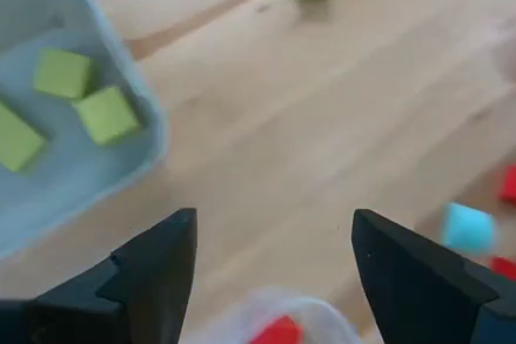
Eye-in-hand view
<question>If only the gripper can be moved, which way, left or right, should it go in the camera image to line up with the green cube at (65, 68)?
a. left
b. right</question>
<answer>a.</answer>
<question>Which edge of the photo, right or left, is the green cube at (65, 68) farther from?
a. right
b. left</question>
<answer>a.</answer>
